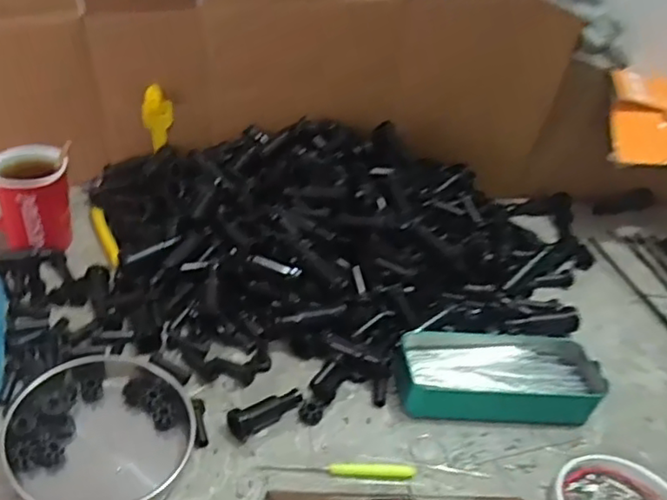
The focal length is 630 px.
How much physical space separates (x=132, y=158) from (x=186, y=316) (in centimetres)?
27.5

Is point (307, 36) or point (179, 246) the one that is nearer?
point (179, 246)

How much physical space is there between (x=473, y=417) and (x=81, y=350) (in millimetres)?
335

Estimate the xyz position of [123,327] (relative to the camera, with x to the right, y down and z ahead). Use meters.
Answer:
(-0.193, 0.070, 0.550)

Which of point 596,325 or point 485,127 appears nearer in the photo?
point 596,325

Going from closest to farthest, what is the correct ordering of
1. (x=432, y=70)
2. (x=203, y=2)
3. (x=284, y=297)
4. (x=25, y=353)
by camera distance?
(x=25, y=353), (x=284, y=297), (x=203, y=2), (x=432, y=70)

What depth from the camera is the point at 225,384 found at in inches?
20.66

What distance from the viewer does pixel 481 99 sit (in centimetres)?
76.2

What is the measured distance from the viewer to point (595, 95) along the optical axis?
80.1 cm

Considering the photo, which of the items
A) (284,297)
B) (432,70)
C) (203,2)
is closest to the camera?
(284,297)

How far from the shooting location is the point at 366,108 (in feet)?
2.522

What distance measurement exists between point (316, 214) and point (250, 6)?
0.746ft

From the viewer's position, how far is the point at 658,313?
0.693 m

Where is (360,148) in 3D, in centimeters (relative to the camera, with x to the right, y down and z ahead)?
(2.2, -10.7, 71.0)

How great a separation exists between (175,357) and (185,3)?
0.361 meters

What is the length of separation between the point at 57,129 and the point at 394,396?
1.622ft

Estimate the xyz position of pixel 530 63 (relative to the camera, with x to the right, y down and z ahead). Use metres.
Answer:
(0.190, -0.186, 0.725)

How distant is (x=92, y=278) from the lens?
0.584 meters

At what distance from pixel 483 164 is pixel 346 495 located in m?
0.506

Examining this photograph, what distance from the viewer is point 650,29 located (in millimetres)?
1015

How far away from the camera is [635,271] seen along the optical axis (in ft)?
2.487

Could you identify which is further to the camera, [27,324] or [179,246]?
[179,246]

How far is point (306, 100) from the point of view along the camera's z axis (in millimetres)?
745
